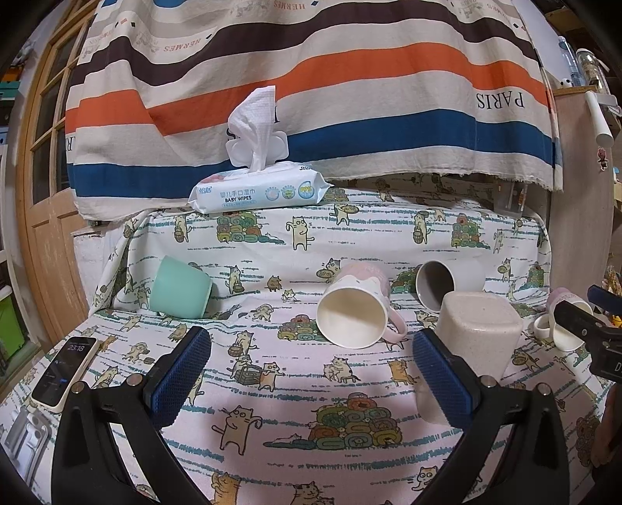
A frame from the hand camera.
Question: Identify the one closer to the camera: the grey cup at (447, 282) or the beige square cup at (476, 332).
Answer: The beige square cup.

Question: how far away is the mint cup at (181, 288) from the camera in this shot
Answer: 32.1 centimeters.

Question: Depth reading at the pink mug at (356, 305)?
Answer: 26.4 centimeters.

Question: What's the straight distance from the striped cloth at (311, 97) over to the grey cup at (447, 282)?
Answer: 40.5 centimeters.

Question: depth of the striped cloth at (311, 97)
Answer: 35.4 centimeters.

